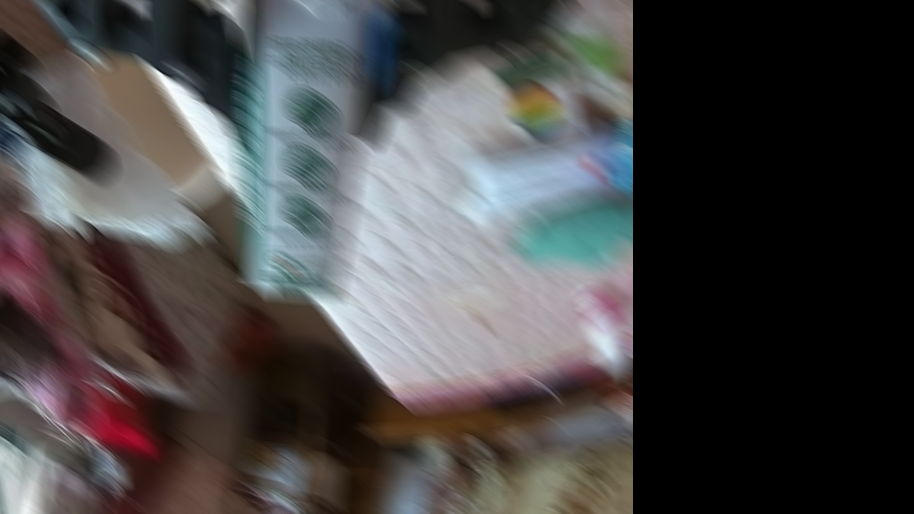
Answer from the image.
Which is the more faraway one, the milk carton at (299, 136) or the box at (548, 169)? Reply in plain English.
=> The box, by depth.
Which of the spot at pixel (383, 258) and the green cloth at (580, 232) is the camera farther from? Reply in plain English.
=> My answer is the spot at pixel (383, 258).
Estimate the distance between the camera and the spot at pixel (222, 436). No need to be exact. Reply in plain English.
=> It's 136 centimetres away.
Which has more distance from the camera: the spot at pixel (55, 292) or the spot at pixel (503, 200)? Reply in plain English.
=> The spot at pixel (55, 292) is further.
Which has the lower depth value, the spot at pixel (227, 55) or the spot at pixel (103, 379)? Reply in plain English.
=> Closer: the spot at pixel (227, 55)
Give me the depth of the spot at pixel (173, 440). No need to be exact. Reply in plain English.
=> Roughly 129 centimetres from the viewpoint.
